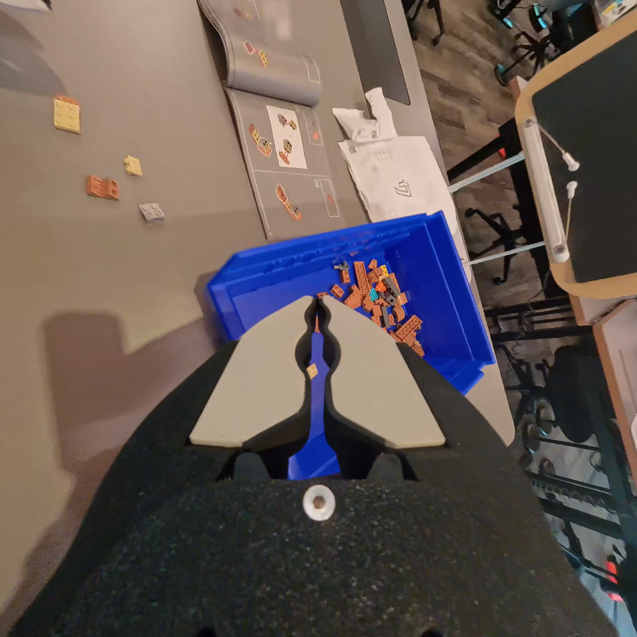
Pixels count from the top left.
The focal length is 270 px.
| d(the blue bin seen at column 444, row 275, the surface at column 189, row 140) | 35 cm. |
| deeper of the surface at column 598, row 222 and the surface at column 351, row 106 | The surface at column 351, row 106. |
| depth diff the surface at column 629, row 425 - the blue bin seen at column 444, row 275 | 81 cm. |
| depth to the surface at column 136, row 140 | 26 cm. |
| est. distance the surface at column 629, row 425 to the surface at column 297, row 312 | 180 cm. |
| viewer distance to the surface at column 582, row 215 | 36 cm. |
